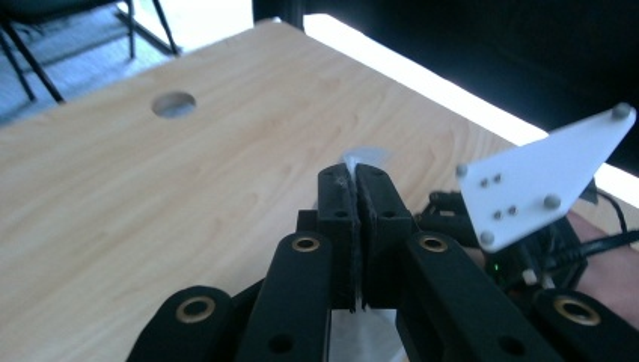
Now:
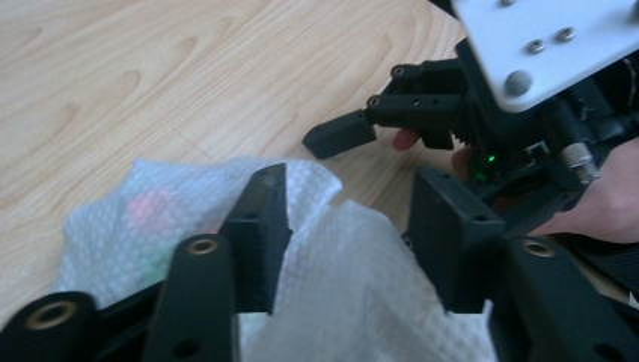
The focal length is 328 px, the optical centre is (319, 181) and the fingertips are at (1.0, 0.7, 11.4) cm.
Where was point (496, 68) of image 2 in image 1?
[477, 226]
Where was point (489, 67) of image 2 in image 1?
[474, 224]
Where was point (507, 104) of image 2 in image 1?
[484, 248]
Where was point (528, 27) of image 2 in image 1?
[495, 202]
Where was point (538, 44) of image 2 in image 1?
[499, 214]
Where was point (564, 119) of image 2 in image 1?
[523, 254]
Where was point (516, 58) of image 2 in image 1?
[489, 220]
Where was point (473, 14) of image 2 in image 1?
[467, 189]
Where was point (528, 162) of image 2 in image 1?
[516, 273]
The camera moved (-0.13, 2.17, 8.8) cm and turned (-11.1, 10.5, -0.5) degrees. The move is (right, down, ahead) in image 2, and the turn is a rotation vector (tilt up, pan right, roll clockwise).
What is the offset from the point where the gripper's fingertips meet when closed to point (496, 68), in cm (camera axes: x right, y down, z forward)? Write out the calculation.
In image 1: (477, 226)
Lens distortion: small
Corrected for the turn = (477, 226) rotated by (11.1, -10.5, 0.5) degrees = (407, 162)
Disparity in y = 162 − 68 = 94 px
Pixels from centre = 162 − 181 = -19 px
Depth = (focal length × move down − pixels from centre × move ahead) / disparity = (328 × 2.17 − (-19) × 8.8) / 94 = (711.76 − (-167.2)) / 94 = 878.96 / 94 = 9.4 cm
Right of the camera = (x − centre x) × depth / focal length = (496 − 319) × 9.4 / 328 = 5.1 cm
Down from the camera = (y − centre y) × depth / focal length = (68 − 181) × 9.4 / 328 = -3.2 cm
From the fingertips = (right, down, depth) − fingertips = (5.1, -3.2, 9.4) − (1.0, 0.7, 11.4) = (4.1, -3.9, -2.0) cm
Would the fingertips close on that exact spot? no
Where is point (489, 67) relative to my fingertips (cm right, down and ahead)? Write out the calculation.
In image 1: (474, 224)
Lens distortion: small
Corrected for the turn = (474, 224) rotated by (11.1, -10.5, 0.5) degrees = (405, 160)
Disparity in y = 160 − 67 = 93 px
Pixels from centre = 160 − 181 = -21 px
Depth = (focal length × move down − pixels from centre × move ahead) / disparity = (328 × 2.17 − (-21) × 8.8) / 93 = (711.76 − (-184.8)) / 93 = 896.56 / 93 = 9.6 cm
Right of the camera = (x − centre x) × depth / focal length = (489 − 319) × 9.6 / 328 = 5.0 cm
Down from the camera = (y − centre y) × depth / focal length = (67 − 181) × 9.6 / 328 = -3.3 cm
From the fingertips = (right, down, depth) − fingertips = (5.0, -3.3, 9.6) − (1.0, 0.7, 11.4) = (4.0, -4.0, -1.8) cm
Would the fingertips close on that exact spot? no
